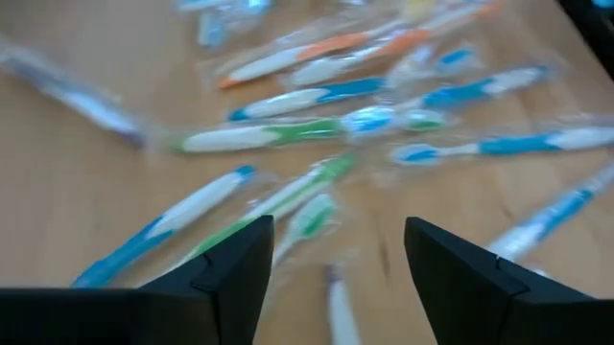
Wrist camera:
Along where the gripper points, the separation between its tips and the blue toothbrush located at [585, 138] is 11.9 centimetres.
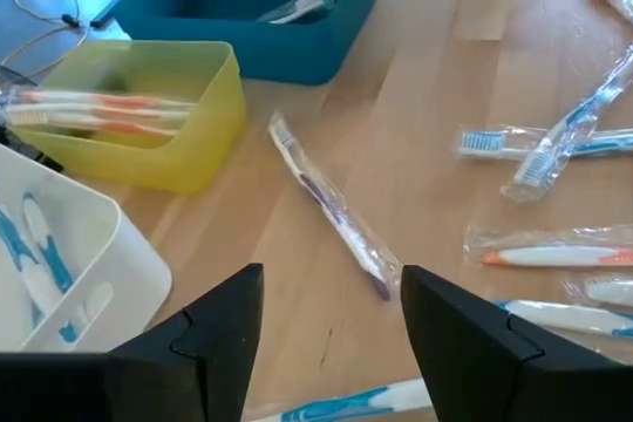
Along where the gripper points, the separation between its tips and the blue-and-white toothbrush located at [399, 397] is 6.1 centimetres.
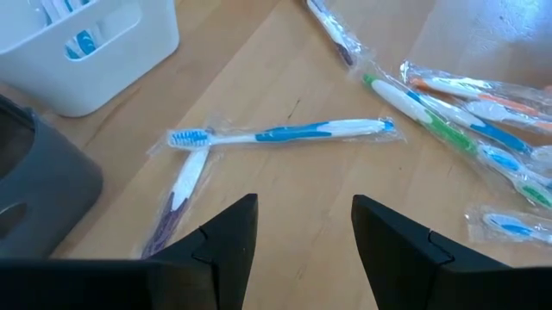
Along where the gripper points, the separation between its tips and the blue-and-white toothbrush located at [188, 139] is 9.6 centimetres.
